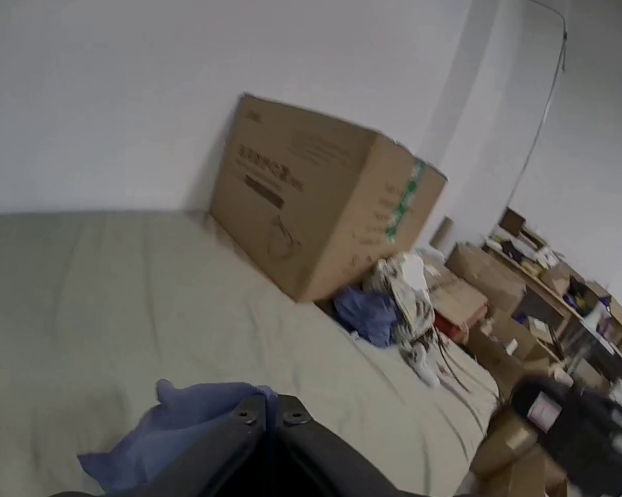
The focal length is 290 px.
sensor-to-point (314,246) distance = 75.2 cm
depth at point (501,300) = 138.2 cm
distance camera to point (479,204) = 246.4 cm
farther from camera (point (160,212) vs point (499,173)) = Point (499,173)
